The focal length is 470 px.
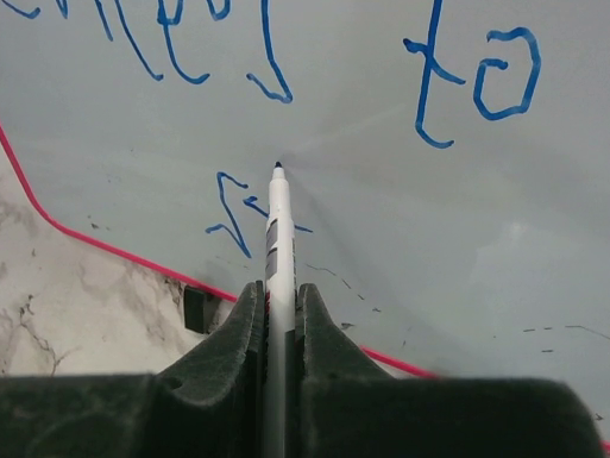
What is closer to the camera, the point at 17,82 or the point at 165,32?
the point at 165,32

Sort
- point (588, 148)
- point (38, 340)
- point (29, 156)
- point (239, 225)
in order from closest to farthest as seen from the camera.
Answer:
point (588, 148), point (239, 225), point (29, 156), point (38, 340)

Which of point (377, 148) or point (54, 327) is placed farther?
point (54, 327)

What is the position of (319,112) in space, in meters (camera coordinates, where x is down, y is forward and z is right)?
(-0.042, 0.168, 0.005)

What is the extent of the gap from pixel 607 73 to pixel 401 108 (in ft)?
0.189

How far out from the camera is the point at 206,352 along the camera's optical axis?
92 mm

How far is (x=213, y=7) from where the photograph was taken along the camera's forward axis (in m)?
0.159

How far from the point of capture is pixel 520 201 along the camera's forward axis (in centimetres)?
15.6

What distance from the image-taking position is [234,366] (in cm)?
8.4

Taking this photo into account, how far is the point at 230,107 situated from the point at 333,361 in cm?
12.6

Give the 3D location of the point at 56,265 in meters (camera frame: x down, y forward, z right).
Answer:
(0.026, 0.323, -0.173)

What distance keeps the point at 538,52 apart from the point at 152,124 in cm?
15.5

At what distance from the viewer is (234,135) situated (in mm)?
191

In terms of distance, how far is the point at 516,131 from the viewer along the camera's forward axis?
142 millimetres

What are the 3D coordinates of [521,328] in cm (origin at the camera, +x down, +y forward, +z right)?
(4.1, 19.1, 9.0)

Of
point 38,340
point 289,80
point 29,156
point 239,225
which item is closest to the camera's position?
point 289,80

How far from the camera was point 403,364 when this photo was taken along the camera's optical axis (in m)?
0.239

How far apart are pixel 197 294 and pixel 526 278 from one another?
171 mm

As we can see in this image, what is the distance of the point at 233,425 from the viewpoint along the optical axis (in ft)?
0.214

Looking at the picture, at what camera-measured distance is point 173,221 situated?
249 mm

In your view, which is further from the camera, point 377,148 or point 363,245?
point 363,245

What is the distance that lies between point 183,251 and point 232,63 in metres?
0.125

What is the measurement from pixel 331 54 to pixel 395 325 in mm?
130
